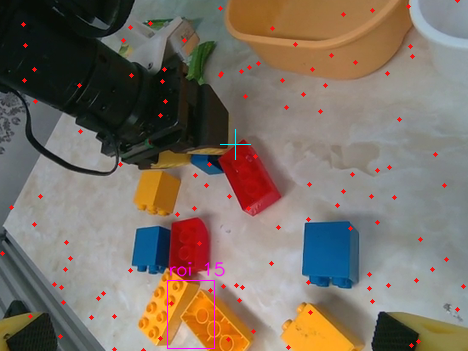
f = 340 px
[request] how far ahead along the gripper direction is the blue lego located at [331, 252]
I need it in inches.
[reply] 4.8 inches
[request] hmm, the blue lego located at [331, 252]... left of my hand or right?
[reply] right
